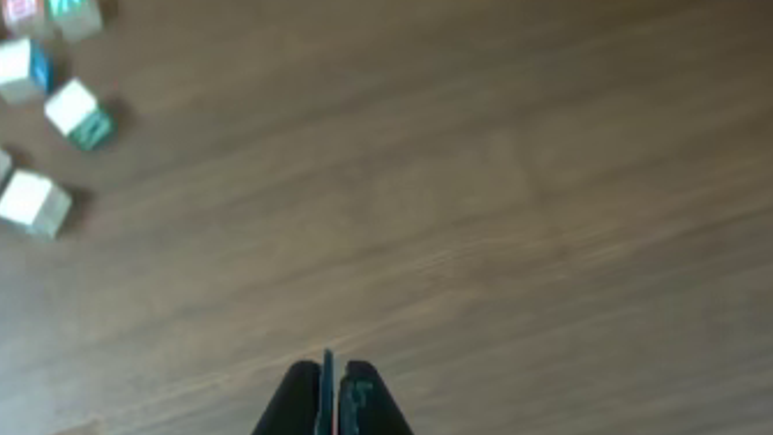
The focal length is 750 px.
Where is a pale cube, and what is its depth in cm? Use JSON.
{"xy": [33, 204], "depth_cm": 48.6}
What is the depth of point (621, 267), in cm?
42.7
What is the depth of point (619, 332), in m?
0.409
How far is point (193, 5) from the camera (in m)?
0.584
